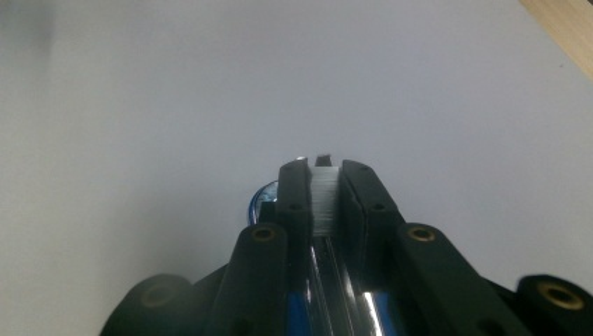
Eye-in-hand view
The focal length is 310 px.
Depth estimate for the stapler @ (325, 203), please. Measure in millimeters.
98 mm, roughly.
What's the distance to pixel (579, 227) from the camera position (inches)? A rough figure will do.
Roughly 6 in.
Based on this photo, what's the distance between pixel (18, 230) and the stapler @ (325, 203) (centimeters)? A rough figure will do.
That's roughly 15 cm.
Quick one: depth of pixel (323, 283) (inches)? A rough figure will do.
The depth is 4 in.
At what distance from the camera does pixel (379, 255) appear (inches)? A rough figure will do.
I'd say 3 in.
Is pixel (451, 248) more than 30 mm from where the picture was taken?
Yes.
